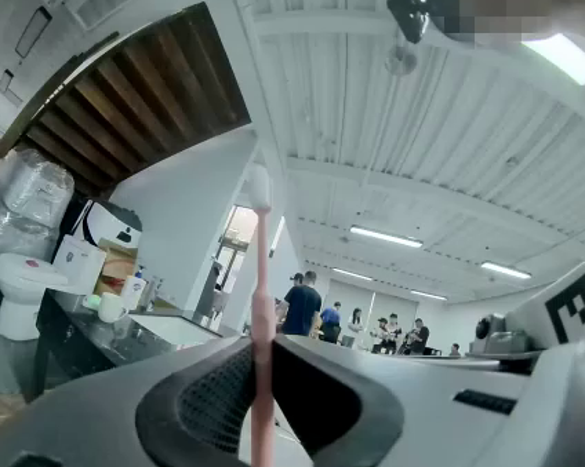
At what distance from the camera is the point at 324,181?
9.885ft

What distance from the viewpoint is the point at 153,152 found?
6.628ft

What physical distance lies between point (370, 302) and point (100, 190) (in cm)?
598.0

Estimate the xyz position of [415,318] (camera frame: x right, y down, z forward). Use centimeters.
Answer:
(354.2, 236.3, 530.3)

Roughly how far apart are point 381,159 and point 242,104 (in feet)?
5.431

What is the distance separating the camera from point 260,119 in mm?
1895

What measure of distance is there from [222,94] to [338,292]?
4.974 meters

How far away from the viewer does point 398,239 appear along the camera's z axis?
3.163 meters

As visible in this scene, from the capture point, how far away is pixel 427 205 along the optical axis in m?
2.784

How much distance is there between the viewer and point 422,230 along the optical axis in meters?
3.382

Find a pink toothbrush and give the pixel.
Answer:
[260, 335]

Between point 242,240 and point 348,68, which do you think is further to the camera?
point 242,240

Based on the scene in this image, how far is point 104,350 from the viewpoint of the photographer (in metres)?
0.326

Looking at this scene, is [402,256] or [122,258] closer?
[122,258]

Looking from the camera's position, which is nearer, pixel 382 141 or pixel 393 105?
pixel 393 105

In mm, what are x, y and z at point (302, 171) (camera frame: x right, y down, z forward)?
(139, -788, 2602)

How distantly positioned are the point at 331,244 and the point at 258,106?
3.714 meters

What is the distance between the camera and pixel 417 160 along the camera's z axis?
214.0 centimetres
